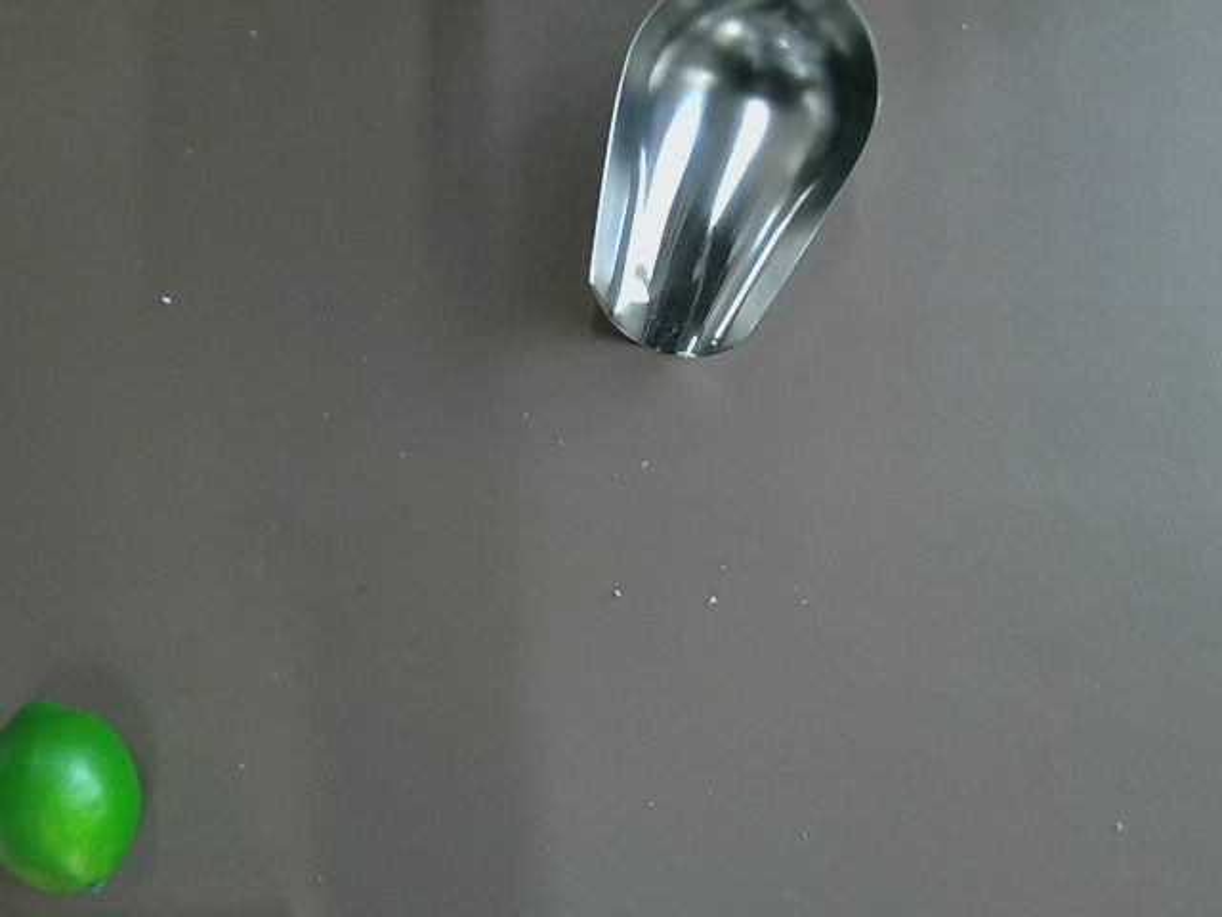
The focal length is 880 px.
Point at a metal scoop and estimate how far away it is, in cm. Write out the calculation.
Pixel: (749, 96)
Edge pixels: (609, 145), (835, 193)
Apparent size = √((835 − 609)² + (193 − 145)²) = 231 px
Real size ≈ 8.8 cm
Distance from the camera = focal length × real size / apparent size = 880 × 8.8 / 231 = 33.5 cm
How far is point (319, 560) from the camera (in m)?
0.37
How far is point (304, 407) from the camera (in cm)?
37.0
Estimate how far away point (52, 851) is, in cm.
32.6
